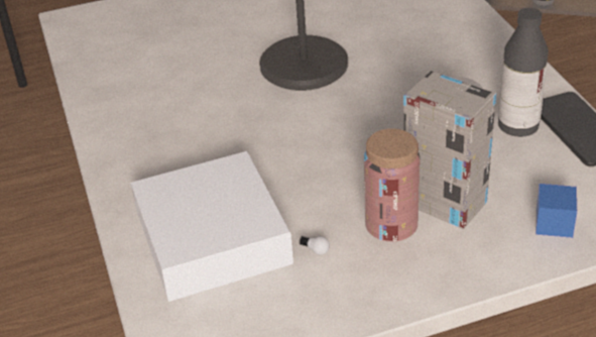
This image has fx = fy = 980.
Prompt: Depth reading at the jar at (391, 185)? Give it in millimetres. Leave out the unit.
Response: 1131

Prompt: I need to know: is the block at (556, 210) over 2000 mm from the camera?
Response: no

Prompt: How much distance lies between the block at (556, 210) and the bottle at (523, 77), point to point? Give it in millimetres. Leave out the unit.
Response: 204

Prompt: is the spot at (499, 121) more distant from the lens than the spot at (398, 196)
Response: yes

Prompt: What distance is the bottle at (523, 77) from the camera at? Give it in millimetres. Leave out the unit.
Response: 1276

